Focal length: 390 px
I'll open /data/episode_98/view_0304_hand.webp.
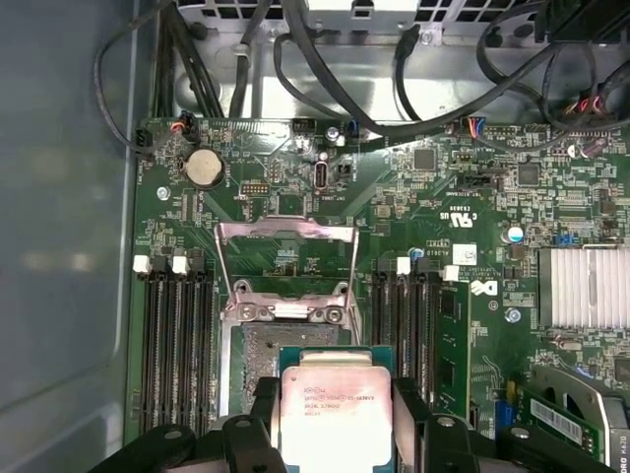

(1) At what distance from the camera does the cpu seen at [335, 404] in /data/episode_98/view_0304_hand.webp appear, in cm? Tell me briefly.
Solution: About 15.2 centimeters.
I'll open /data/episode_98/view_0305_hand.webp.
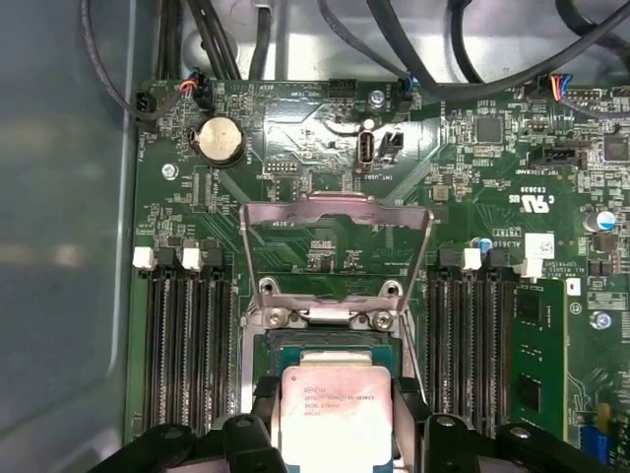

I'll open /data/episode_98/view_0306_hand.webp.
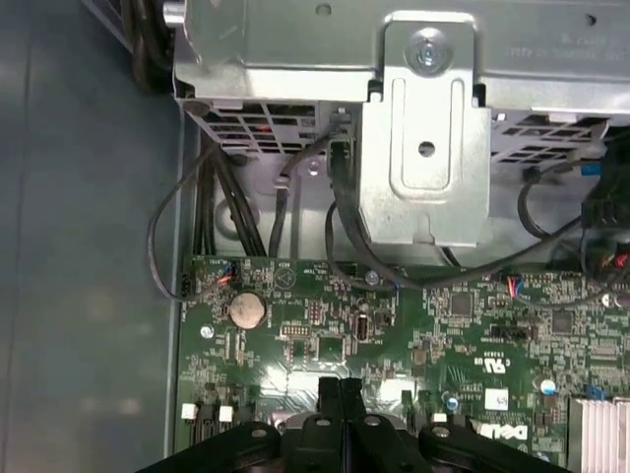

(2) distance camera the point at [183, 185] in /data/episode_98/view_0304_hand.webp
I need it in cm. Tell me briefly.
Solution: Roughly 22.0 centimeters from the viewpoint.
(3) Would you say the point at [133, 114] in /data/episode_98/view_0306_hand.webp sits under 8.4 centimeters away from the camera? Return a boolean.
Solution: false
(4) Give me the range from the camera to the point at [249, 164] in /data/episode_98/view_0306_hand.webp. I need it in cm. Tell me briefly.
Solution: Looks like 24.6 centimeters.
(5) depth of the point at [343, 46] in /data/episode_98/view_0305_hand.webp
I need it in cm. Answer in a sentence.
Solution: It's roughly 19.6 centimeters from the lens.
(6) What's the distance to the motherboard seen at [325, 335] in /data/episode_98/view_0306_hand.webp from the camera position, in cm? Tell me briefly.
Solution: Around 22.5 centimeters.
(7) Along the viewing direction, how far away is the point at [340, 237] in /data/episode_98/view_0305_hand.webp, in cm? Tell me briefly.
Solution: Roughly 17.6 centimeters from the viewpoint.
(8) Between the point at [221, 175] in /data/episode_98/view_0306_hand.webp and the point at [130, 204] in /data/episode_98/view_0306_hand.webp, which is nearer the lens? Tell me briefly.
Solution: The point at [130, 204] in /data/episode_98/view_0306_hand.webp, by the look of it.
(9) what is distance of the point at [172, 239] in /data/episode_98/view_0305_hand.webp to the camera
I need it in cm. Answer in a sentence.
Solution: Its depth is about 17.7 centimeters.
